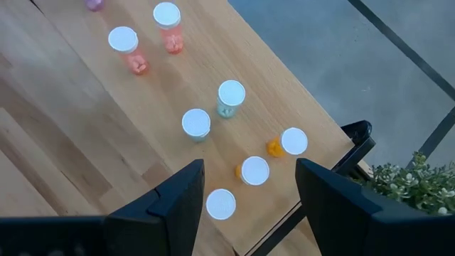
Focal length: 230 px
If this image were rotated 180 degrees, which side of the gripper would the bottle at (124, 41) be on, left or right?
right
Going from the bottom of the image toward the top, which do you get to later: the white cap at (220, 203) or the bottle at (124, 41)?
the bottle
